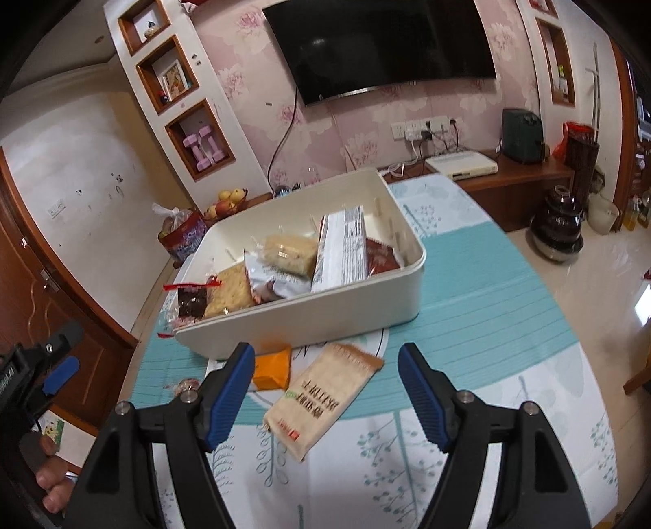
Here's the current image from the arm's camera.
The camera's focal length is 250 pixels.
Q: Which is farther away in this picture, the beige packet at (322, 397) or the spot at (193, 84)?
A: the spot at (193, 84)
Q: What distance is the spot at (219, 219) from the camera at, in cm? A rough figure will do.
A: ~110 cm
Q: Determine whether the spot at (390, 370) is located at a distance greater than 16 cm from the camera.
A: yes
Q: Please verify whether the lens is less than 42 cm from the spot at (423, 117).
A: no
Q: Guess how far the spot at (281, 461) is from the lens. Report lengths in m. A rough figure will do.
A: ~0.20 m
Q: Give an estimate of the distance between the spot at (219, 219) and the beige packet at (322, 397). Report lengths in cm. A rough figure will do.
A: ~109 cm
